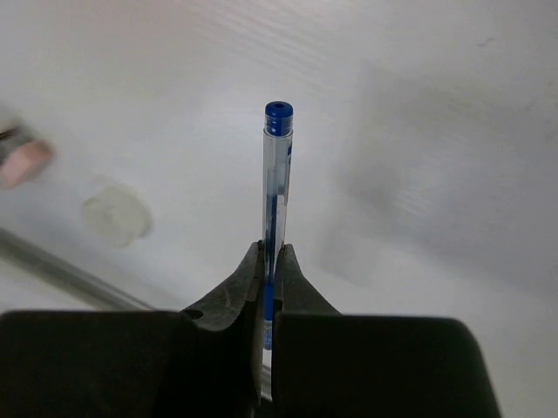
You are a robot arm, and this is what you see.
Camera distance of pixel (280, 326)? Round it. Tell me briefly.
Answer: Somewhere near 3 cm.
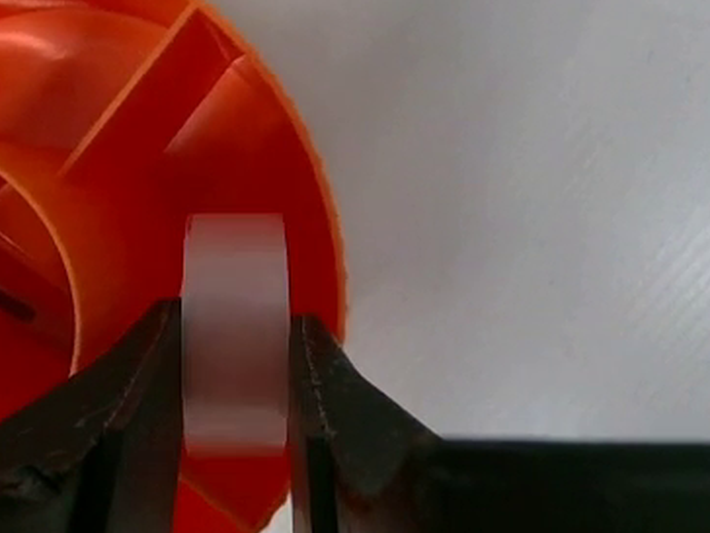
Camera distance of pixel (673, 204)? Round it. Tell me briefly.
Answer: Somewhere near 25 cm.
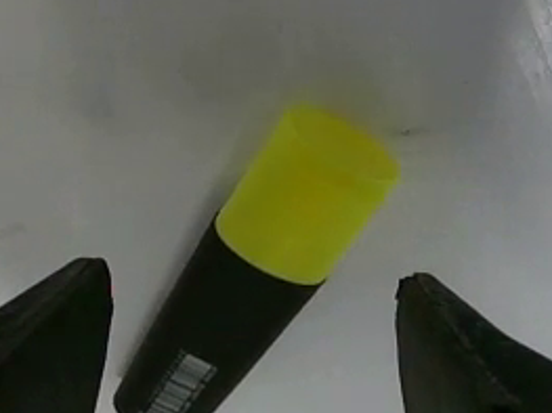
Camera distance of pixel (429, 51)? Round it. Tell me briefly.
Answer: Somewhere near 16 cm.
